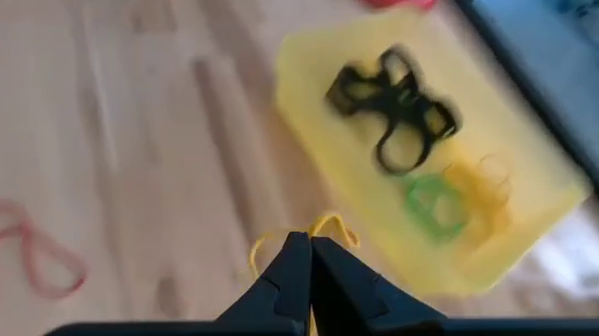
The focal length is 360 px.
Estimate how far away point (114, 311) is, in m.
0.237
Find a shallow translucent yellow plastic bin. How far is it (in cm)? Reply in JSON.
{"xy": [459, 266], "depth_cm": 31.7}
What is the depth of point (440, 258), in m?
0.317
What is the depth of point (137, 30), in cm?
35.2
